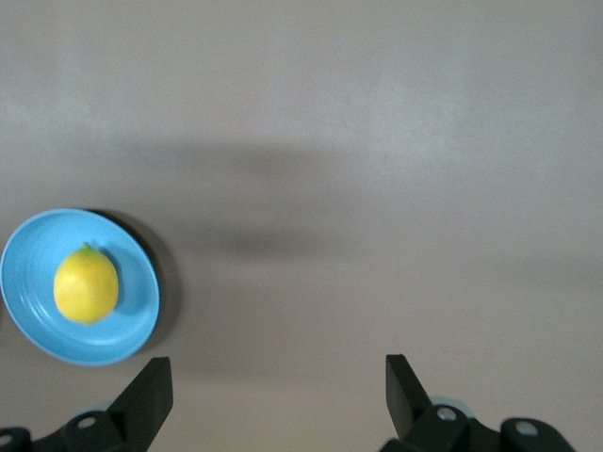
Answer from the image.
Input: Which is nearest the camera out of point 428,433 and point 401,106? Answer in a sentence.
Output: Point 428,433 is nearer.
